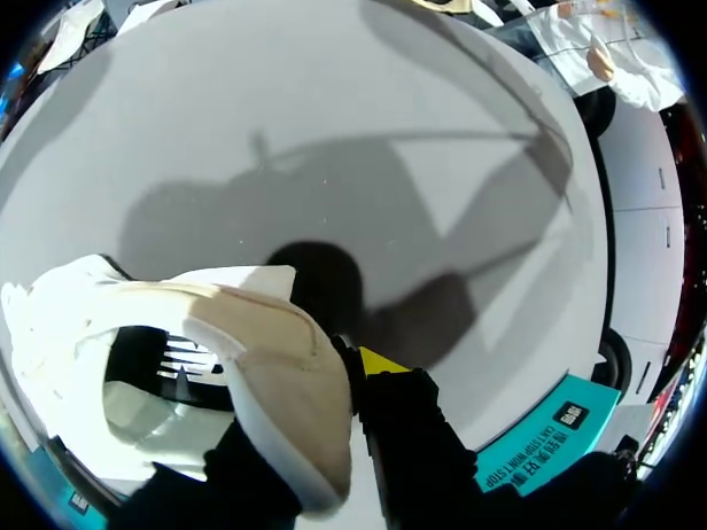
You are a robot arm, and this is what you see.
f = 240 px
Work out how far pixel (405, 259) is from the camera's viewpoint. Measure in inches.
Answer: 6.9 in.
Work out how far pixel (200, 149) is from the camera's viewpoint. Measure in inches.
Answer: 5.1 in.
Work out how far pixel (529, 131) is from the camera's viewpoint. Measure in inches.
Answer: 8.8 in.
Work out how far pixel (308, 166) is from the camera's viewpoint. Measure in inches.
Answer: 6.0 in.
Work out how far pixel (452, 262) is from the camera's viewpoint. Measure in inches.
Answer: 7.3 in.
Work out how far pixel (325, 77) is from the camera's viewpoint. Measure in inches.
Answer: 5.9 in.
